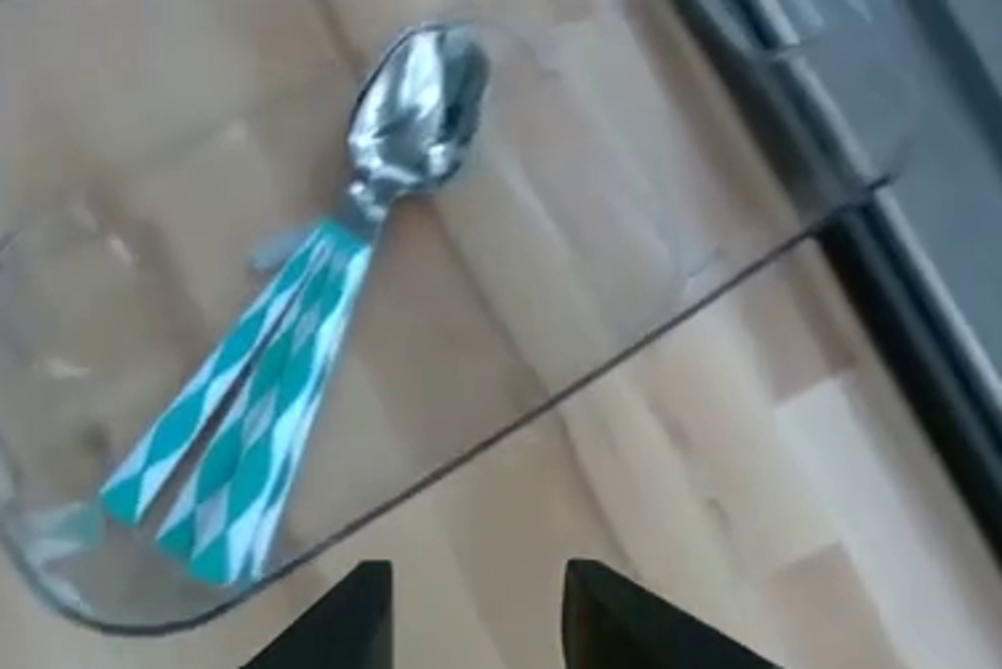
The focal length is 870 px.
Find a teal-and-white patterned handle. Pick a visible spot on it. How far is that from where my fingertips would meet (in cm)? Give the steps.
Where the fingertips would meet: at (500, 604), depth ≈ 10.9 cm
Teal-and-white patterned handle: at (222, 521), depth ≈ 26.0 cm
Forward = object depth - fingertip depth = 26.0 - 10.9 = 15.1 cm
Right of the fingertips ≈ -6.8 cm
Down from the fingertips ≈ 0.1 cm
Straight-line distance = sqrt(forward^2 + right^2 + down^2) = sqrt(15.1^2 + (-6.8)^2 + 0.1^2) = 16.6 cm
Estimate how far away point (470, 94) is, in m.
0.30
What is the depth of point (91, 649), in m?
0.27
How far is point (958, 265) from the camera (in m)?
0.33
